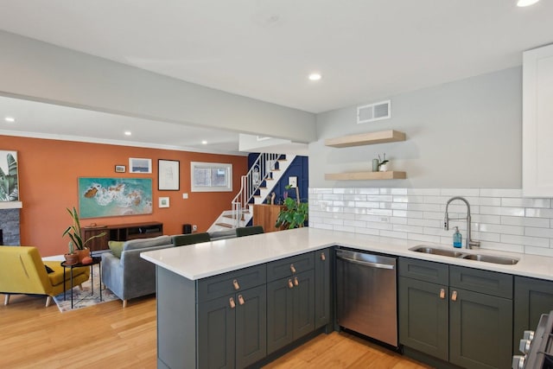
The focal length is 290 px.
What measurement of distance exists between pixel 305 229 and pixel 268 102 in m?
1.69

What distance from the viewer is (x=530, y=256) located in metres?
2.36

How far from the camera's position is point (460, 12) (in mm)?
1676

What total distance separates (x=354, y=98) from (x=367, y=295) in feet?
6.87

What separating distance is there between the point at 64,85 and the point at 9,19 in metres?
0.44

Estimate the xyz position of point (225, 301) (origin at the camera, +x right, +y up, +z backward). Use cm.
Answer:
(-36, -84, -212)

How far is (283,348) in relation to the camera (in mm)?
2656

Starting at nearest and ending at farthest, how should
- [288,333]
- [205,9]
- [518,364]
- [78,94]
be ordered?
[518,364], [205,9], [78,94], [288,333]

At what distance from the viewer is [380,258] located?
105 inches

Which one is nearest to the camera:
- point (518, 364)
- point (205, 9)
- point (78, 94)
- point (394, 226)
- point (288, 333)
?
point (518, 364)

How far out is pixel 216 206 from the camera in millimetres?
8508

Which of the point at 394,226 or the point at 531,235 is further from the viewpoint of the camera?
the point at 394,226

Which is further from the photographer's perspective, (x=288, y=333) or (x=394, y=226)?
(x=394, y=226)

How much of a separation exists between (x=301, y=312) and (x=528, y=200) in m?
2.13

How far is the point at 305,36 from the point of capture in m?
1.94

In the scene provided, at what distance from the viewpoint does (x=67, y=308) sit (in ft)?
12.1

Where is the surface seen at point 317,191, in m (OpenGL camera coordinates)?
(0.55, -0.09, -3.97)

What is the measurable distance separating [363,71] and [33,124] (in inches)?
211

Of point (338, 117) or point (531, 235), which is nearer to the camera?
point (531, 235)

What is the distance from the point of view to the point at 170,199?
24.9 feet

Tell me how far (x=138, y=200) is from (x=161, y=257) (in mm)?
5228

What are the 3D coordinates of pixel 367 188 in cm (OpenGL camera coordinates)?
(107, -5, -344)

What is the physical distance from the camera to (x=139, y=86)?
2.42m
